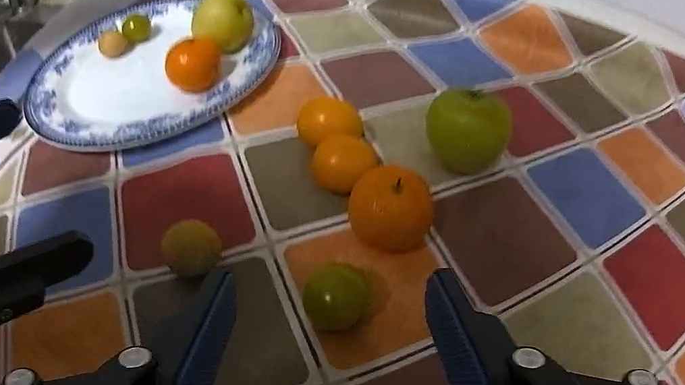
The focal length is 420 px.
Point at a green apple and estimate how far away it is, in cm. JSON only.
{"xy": [468, 125], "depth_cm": 21.1}
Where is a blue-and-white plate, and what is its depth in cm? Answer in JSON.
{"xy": [86, 100], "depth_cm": 28.1}
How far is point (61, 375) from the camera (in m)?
0.145
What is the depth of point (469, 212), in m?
0.217
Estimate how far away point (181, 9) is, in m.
0.370
